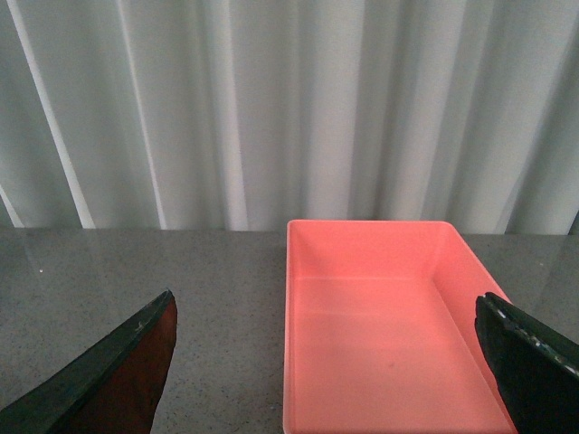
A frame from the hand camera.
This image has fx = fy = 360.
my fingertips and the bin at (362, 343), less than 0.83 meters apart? Yes
